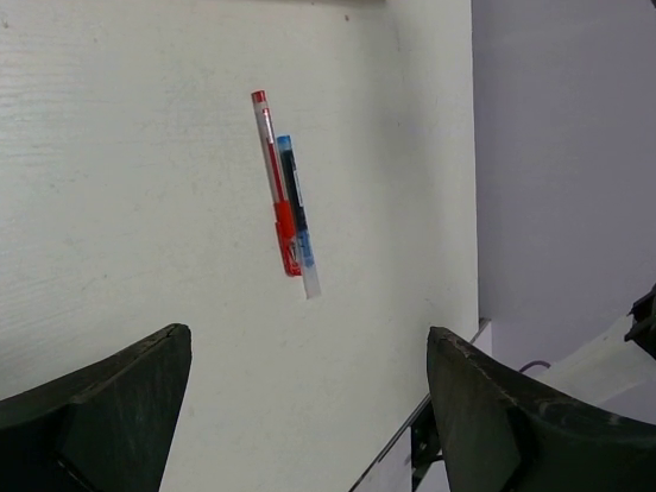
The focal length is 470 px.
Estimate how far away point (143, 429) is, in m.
0.11
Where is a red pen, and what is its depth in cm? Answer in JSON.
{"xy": [285, 225], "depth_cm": 37.9}
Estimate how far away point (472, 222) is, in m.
0.80
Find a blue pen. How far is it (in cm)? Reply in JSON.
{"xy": [306, 258], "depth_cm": 40.9}
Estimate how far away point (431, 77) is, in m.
0.61
